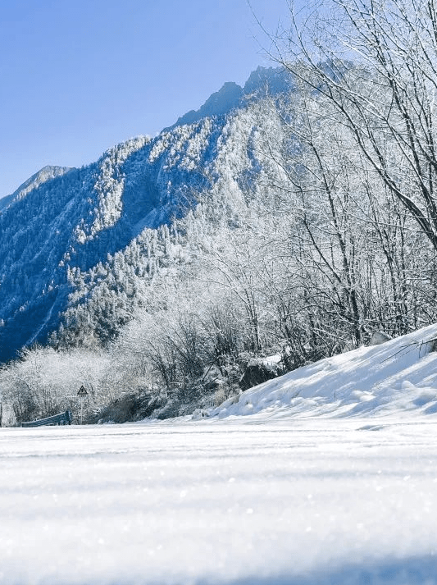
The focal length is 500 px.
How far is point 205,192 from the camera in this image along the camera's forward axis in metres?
15.1

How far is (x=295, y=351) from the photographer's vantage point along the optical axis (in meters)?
12.4

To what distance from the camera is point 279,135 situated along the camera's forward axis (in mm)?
9537

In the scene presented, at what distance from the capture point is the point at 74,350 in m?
75.9

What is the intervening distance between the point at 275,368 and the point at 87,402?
45364mm

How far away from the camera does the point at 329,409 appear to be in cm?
516

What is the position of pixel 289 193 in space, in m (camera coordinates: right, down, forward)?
(1.39, -1.94, 9.68)

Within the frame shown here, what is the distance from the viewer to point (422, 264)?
7.46 m

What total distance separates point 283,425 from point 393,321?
5.66m

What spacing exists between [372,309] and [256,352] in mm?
8567

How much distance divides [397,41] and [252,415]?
16.1ft

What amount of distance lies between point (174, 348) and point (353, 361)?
29.0 metres

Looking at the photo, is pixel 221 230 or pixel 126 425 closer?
pixel 126 425

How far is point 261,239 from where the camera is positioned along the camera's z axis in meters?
14.8

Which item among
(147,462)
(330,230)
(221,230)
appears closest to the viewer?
(147,462)

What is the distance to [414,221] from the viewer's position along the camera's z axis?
9.06 meters

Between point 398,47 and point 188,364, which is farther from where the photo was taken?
point 188,364

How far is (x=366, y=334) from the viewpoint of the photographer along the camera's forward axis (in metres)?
9.34

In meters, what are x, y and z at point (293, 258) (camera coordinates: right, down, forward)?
(1.52, -0.68, 9.97)

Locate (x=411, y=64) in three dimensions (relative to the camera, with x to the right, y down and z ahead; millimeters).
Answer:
(2281, -2699, 5872)

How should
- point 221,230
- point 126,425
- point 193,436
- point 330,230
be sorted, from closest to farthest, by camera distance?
point 193,436 → point 126,425 → point 330,230 → point 221,230

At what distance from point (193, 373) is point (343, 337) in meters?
22.0

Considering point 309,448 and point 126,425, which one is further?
point 126,425
